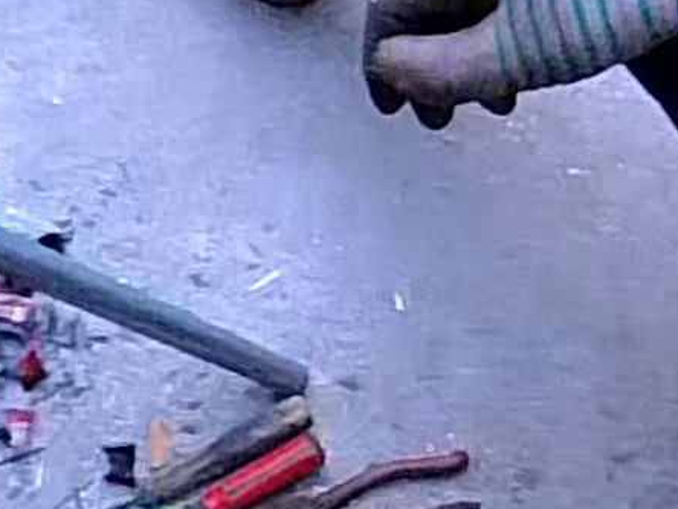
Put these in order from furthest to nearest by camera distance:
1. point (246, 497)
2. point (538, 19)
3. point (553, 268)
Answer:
point (553, 268)
point (246, 497)
point (538, 19)

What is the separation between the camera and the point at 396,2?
0.458 meters

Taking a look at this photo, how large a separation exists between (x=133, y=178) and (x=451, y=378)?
0.953 feet

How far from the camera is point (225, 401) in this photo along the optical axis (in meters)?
0.831

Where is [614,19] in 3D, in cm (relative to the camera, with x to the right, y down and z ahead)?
(10.3, -8.8, 43.4)

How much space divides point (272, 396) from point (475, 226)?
20.2cm

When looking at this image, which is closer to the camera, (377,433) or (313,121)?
(377,433)

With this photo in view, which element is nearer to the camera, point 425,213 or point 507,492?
point 507,492

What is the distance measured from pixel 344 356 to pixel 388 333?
1.48 inches

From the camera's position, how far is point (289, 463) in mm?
780

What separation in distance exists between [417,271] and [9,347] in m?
0.300

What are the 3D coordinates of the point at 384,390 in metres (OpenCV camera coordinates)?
(0.033, 0.098, 0.835)

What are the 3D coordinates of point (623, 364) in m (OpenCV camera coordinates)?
(0.211, 0.081, 0.847)

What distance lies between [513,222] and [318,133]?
0.554ft

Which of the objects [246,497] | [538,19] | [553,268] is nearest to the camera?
[538,19]

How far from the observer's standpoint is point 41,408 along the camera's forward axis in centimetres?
82.8

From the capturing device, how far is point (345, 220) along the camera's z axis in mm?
892

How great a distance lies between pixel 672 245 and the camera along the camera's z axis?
0.885 meters

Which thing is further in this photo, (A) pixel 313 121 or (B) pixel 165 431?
(A) pixel 313 121

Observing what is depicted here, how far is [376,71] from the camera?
47.4cm

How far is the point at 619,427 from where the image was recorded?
829 mm

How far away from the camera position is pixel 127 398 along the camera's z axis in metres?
0.836

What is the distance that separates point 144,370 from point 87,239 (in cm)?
11.6
